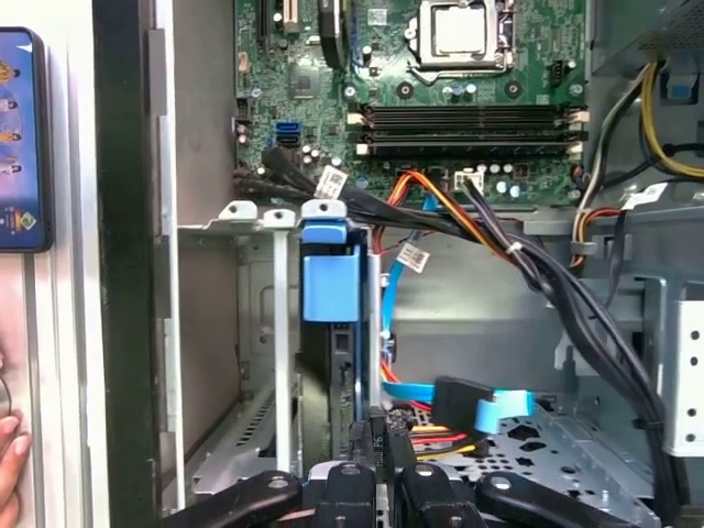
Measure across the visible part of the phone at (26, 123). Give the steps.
Physical size: about 16.4 cm
Endpoints: (26, 29), (26, 252)
Apparent size = 252 - 29 = 223 px
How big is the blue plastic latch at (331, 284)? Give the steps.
Physical size: about 2.6 cm
Endpoints: (331, 255), (331, 321)
Apparent size = 321 - 255 = 66 px
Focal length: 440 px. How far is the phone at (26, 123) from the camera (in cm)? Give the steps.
Depth = focal length * physical size / apparent size = 440 * 16.4 / 223 = 32.4 cm
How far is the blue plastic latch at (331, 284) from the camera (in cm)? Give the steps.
Depth = focal length * physical size / apparent size = 440 * 2.6 / 66 = 17.3 cm
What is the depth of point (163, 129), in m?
0.16
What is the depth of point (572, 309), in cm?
21.8
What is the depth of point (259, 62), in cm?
30.6
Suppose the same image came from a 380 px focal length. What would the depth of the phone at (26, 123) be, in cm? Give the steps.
Depth = focal length * physical size / apparent size = 380 * 16.4 / 223 = 27.9 cm
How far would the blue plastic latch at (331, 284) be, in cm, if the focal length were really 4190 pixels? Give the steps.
Depth = focal length * physical size / apparent size = 4190 * 2.6 / 66 = 165.1 cm
